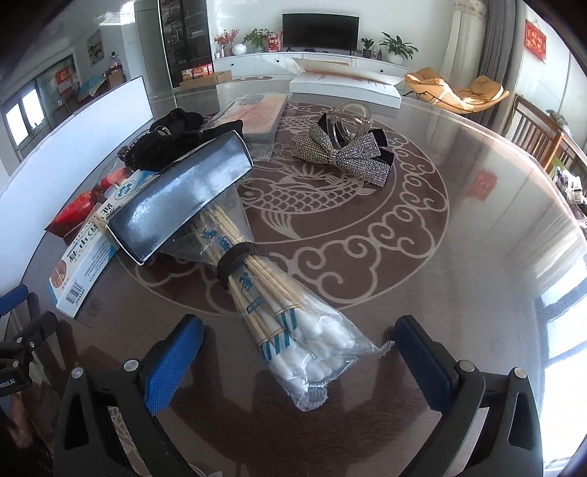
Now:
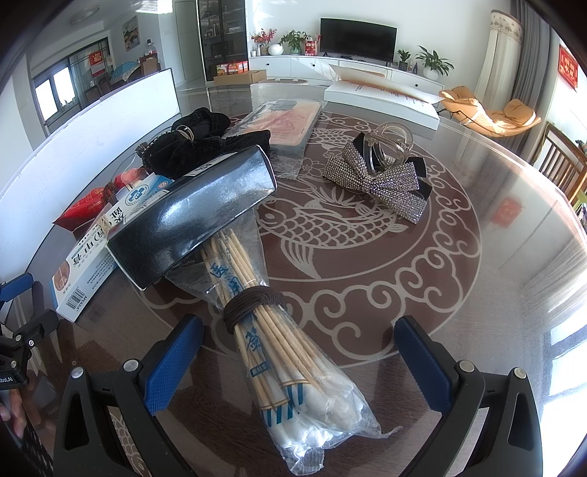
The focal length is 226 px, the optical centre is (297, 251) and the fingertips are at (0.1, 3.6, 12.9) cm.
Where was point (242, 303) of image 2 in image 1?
[232, 255]
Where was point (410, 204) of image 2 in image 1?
[375, 169]
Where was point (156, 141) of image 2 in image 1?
[136, 142]
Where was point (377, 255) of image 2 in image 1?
[349, 215]
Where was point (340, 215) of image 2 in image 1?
[312, 185]
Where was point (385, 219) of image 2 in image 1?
[353, 185]
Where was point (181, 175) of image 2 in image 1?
[166, 165]
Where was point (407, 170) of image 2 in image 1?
[368, 139]
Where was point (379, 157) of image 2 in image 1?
[342, 133]
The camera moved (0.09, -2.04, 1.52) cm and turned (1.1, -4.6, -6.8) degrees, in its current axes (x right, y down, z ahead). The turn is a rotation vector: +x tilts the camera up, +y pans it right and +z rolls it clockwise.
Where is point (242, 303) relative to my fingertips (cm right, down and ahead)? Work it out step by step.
Match in image 1: (232, 255)
Lens distortion: small
With the camera's turn undone = (232, 255) rotated by (-1.1, 4.6, 6.8) degrees = (251, 253)
Disparity in y = 253 − 303 = -50 px
Pixels from centre = 253 − 251 = 2 px
Depth = (focal length × move down − pixels from centre × move ahead) / disparity = (226 × (-2.04) − 2 × 1.52) / (-50) = (-461.04 − 3.04) / (-50) = -464.08 / (-50) = 9.3 cm
Right of the camera = (x − centre x) × depth / focal length = (242 − 297) × 9.3 / 226 = -2.3 cm
Down from the camera = (y − centre y) × depth / focal length = (303 − 251) × 9.3 / 226 = 2.1 cm
From the fingertips = (right, down, depth) − fingertips = (-2.3, 2.1, 9.3) − (0.1, 3.6, 12.9) = (-2.4, -1.5, -3.6) cm
Would closing now pinch that exact spot? no
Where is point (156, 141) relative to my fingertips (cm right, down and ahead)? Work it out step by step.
Match in image 1: (136, 142)
Lens distortion: too large to triangulate
Estimated depth ≈ 18.4 cm
Right of the camera ≈ -14.9 cm
Down from the camera ≈ -11.7 cm
From the fingertips = (right, down, depth) − fingertips = (-14.9, -11.7, 18.4) − (0.1, 3.6, 12.9) = (-15.0, -15.3, 5.5) cm
Would closing now pinch that exact spot? no
